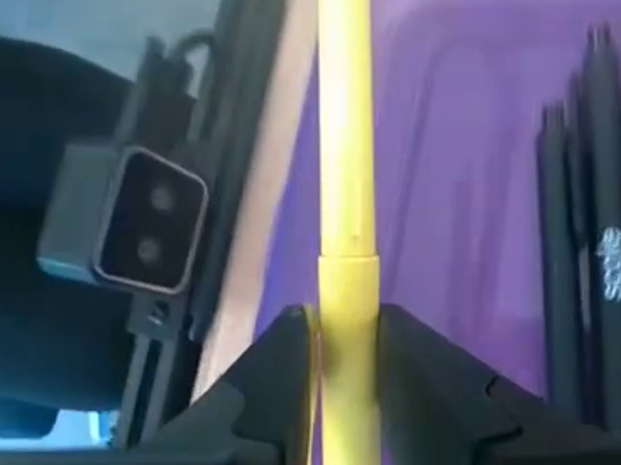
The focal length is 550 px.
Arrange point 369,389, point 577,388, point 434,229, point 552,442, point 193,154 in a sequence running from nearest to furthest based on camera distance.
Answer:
point 552,442
point 369,389
point 577,388
point 434,229
point 193,154

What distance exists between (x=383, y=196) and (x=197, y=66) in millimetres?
87

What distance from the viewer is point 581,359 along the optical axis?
146 millimetres

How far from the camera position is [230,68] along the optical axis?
8.50 inches

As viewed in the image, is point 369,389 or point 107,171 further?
point 107,171

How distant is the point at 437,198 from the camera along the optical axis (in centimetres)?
17.3

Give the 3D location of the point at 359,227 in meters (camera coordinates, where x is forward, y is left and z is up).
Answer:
(0.103, -0.009, 0.001)

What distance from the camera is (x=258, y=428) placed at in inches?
2.38

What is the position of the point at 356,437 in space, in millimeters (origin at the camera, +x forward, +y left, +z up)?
(101, -8, -38)

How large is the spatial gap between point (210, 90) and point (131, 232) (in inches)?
2.96

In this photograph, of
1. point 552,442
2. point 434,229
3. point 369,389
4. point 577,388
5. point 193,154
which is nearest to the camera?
point 552,442

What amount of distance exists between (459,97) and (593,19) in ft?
0.147

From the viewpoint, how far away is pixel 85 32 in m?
1.314

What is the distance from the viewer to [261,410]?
0.211 feet

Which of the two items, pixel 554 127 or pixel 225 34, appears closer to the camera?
pixel 554 127

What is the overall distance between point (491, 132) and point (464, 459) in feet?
0.413

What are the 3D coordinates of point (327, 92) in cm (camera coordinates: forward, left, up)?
(10.6, -0.3, 2.7)

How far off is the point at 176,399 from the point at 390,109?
0.126 metres

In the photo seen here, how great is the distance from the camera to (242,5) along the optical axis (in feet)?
0.720

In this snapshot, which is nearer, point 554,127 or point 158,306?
point 554,127

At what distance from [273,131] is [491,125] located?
0.079 metres

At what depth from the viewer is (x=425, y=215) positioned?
0.173 meters

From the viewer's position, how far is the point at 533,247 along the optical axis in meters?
0.159
